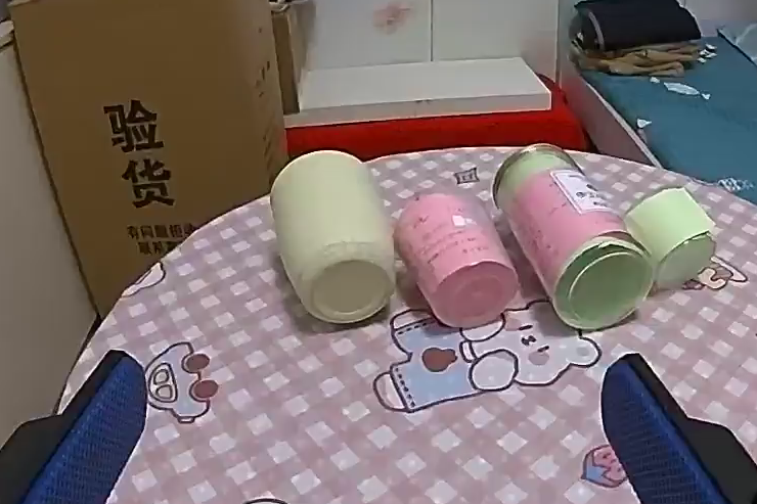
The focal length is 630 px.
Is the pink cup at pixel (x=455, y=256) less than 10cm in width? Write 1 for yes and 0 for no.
1
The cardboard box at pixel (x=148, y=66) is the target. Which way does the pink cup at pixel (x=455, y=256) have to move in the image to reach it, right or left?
left
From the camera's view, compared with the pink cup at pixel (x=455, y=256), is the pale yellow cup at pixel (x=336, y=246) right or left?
left
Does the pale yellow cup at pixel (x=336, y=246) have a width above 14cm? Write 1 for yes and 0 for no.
0
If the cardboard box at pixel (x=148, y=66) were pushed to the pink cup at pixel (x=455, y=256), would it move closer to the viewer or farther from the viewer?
closer
